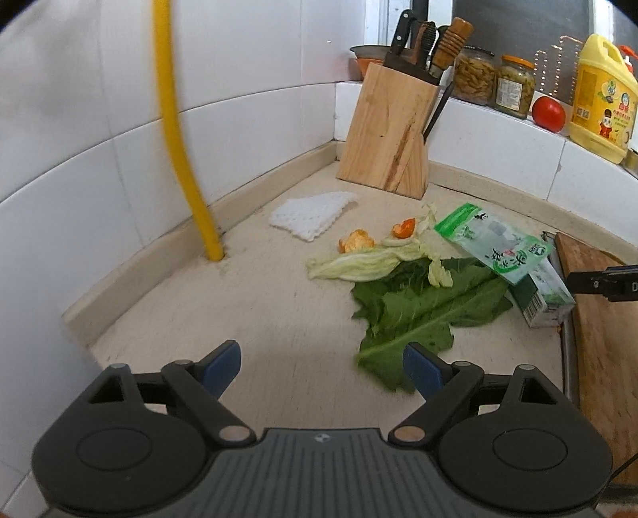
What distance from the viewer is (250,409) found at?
20.0 centimetres

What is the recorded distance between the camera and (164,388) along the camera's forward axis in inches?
3.16

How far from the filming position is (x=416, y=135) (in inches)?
15.37

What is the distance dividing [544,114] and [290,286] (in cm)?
51.1

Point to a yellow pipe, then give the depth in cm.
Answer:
(180, 159), 26.2 cm

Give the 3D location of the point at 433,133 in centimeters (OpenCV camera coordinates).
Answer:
(20.3, -25.8, 46.6)

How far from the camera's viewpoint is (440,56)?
294 mm

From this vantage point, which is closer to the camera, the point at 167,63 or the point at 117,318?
the point at 167,63

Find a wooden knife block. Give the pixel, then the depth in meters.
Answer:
(387,132), 0.409 meters

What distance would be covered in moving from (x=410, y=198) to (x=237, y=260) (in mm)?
292

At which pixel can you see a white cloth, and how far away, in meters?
[311, 213], 0.373 meters

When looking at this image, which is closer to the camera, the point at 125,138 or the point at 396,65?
the point at 125,138

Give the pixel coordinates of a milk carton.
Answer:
(542,295)

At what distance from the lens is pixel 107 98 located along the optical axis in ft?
0.573

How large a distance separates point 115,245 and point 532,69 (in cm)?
67.5

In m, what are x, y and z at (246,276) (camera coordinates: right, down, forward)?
(-0.079, 0.000, 0.309)

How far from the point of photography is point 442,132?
0.456 meters

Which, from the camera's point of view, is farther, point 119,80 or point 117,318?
point 117,318

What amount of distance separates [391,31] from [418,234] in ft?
1.715

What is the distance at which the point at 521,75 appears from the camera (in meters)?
0.334

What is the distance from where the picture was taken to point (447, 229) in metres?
0.372
